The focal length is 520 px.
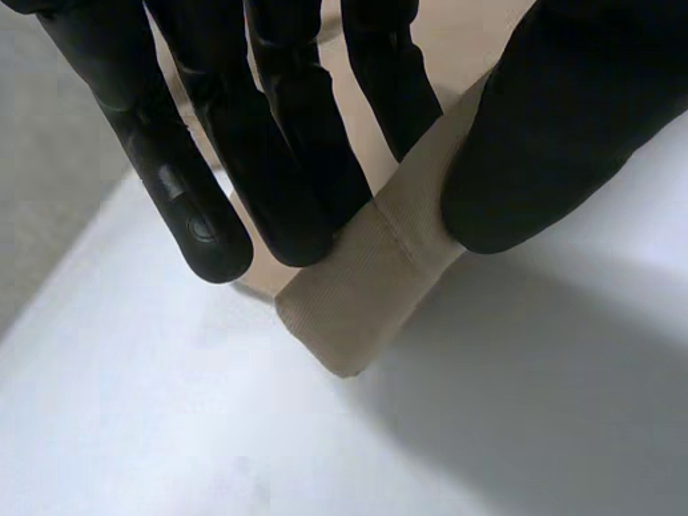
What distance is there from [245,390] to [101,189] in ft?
1.762

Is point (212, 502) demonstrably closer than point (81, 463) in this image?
Yes

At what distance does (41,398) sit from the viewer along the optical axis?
459 millimetres

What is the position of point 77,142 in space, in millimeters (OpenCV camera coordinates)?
(-339, -147, 673)

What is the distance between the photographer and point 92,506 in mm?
309

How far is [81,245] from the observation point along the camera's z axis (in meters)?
0.665

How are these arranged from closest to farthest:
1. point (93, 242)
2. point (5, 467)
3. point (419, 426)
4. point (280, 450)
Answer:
point (419, 426)
point (280, 450)
point (5, 467)
point (93, 242)

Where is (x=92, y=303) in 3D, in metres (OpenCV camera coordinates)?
(-0.239, 0.044, 0.501)

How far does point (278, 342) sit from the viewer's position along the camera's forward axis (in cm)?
26.8

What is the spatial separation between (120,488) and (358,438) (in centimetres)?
17.4

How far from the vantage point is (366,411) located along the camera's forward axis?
0.684ft

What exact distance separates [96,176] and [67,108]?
0.089m

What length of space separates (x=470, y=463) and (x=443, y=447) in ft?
0.038

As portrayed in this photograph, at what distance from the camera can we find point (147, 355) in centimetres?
35.8

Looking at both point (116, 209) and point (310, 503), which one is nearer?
point (310, 503)

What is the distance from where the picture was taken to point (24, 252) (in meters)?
0.675

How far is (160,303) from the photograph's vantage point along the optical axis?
38.7 centimetres

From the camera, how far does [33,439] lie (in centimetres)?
42.0

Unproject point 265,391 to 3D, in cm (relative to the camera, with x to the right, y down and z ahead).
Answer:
(-3.8, 6.6, 25.6)

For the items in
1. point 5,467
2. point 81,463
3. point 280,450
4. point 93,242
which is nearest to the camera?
point 280,450

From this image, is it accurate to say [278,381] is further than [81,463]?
No

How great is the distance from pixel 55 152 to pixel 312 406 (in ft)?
1.936

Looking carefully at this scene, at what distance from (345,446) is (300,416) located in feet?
0.105
